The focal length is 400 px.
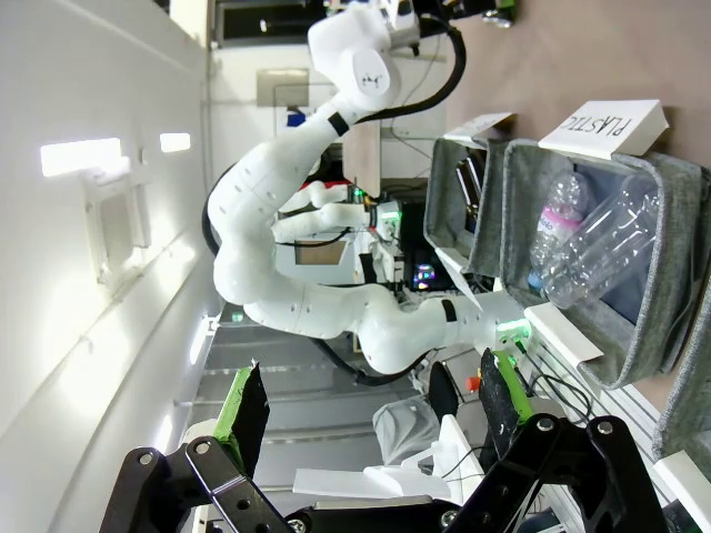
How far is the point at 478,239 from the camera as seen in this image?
0.603m

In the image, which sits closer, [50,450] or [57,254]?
[50,450]

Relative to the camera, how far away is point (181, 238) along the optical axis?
13.276 feet

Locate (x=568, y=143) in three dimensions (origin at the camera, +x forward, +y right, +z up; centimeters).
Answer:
(36.9, 22.2, 13.6)

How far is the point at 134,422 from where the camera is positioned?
8.448 ft

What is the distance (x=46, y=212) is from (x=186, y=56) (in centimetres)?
327.8

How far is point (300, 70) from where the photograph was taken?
16.736ft

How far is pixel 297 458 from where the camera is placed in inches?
132.49

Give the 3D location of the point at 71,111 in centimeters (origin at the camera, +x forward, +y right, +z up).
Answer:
(196.6, -179.0, 102.6)

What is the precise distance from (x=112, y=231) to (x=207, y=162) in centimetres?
279.5

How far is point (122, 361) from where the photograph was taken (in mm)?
2495

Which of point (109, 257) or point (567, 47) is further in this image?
point (109, 257)

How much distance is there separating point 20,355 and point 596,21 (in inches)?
91.13

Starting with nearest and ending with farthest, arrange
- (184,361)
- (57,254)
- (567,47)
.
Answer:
1. (567,47)
2. (57,254)
3. (184,361)

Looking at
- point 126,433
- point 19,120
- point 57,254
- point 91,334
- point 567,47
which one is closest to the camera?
point 567,47

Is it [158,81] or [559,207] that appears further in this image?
[158,81]

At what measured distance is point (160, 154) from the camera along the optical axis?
3502 mm

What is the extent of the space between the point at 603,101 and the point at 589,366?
11.82 inches

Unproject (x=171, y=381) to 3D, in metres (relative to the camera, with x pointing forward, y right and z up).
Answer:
(3.438, -1.716, -1.002)

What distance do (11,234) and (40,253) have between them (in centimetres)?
25.2

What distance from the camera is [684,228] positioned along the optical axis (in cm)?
26.1

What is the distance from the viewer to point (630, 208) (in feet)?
1.254

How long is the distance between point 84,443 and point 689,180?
8.740ft
